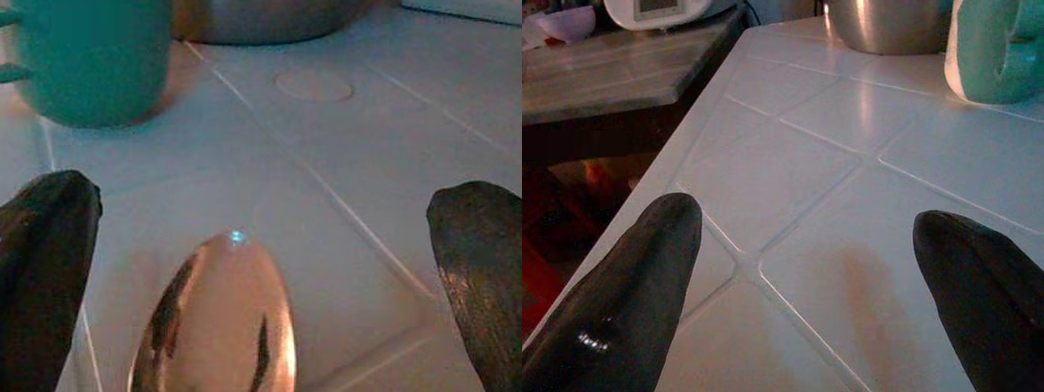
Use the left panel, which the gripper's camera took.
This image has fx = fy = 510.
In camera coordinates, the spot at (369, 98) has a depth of 30 centimeters.
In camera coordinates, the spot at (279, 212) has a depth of 19 centimeters.
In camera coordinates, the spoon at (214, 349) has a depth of 12 centimeters.
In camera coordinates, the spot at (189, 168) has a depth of 21 centimeters.
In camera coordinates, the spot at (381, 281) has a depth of 17 centimeters.
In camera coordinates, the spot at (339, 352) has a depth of 14 centimeters.
